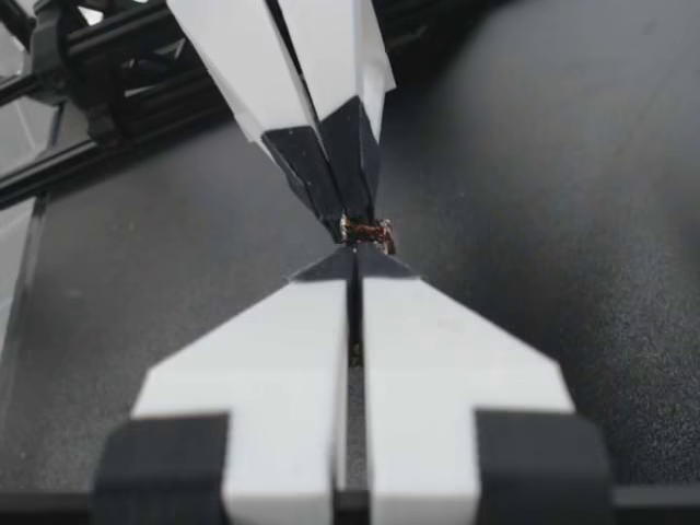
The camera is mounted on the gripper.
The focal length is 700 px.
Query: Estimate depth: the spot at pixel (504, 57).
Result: 49.5 centimetres
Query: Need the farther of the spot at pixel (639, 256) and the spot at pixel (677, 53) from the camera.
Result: the spot at pixel (677, 53)
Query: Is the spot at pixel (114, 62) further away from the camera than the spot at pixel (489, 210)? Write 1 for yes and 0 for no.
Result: 1
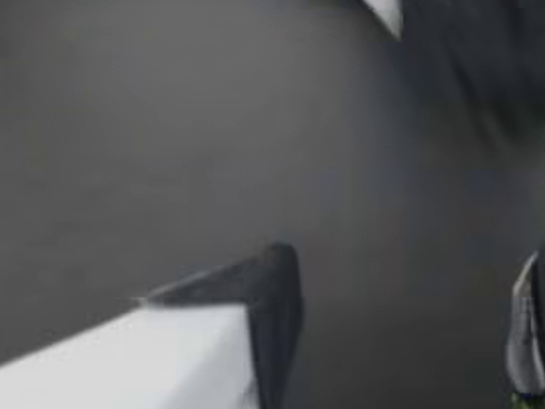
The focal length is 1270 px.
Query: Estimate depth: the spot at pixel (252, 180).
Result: 48.2 centimetres
